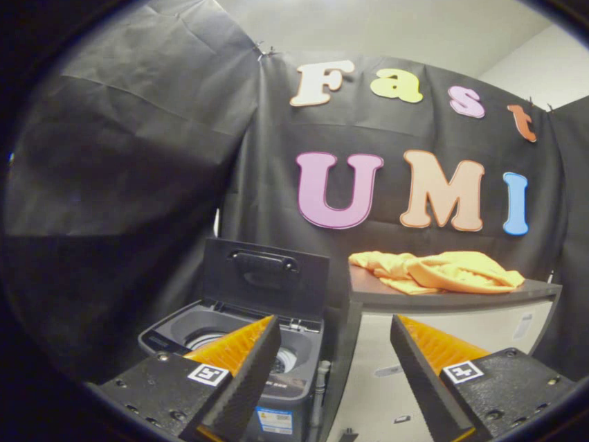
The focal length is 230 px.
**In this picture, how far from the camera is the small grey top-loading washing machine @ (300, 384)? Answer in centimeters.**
30.8

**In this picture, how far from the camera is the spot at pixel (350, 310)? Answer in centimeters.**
22.4

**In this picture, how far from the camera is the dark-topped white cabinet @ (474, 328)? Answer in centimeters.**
19.0

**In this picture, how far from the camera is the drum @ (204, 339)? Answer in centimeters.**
48.7

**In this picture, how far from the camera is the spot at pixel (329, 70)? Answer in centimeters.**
76.7

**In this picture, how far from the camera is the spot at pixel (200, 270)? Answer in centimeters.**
71.2

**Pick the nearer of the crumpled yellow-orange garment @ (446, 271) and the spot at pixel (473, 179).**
crumpled yellow-orange garment @ (446, 271)

